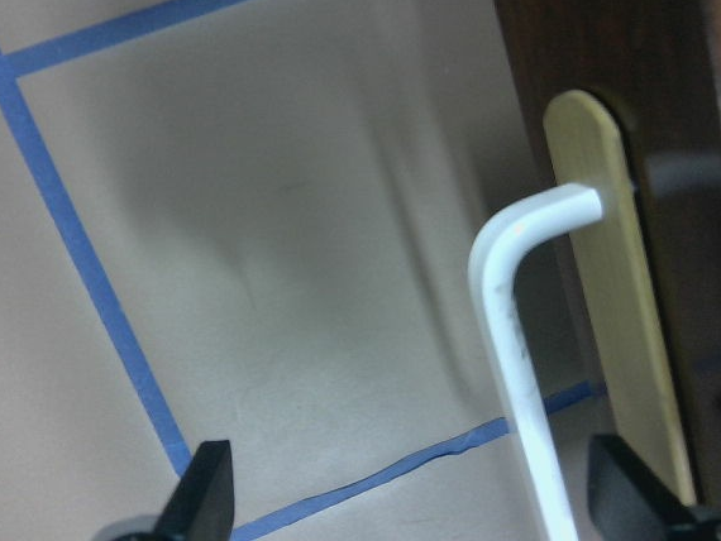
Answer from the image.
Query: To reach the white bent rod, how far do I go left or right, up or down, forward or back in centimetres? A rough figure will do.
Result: right 4, up 6, back 0
